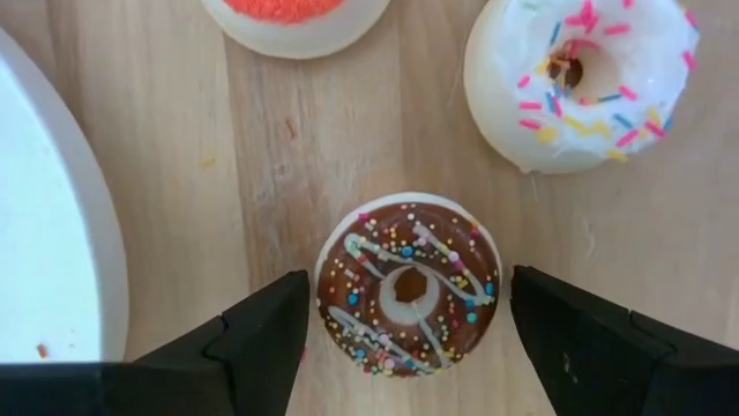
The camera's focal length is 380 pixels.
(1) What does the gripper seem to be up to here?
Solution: Picking up a small donut
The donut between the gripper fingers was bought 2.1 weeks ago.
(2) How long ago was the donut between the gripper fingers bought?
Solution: 2.1 weeks ago
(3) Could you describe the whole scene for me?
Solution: Two black gripper fingers sit on either side of a small donut with brown icing, pale drizzle and colourful dots. Above it are a white-iced donut with sprinkles and part of another with a red-orange top. They rest on a wooden surface, with the edge of a pale, rounded object at the left.
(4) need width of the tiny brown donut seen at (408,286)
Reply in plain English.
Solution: Roughly 4.4 centimetres.
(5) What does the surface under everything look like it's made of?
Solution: Wood
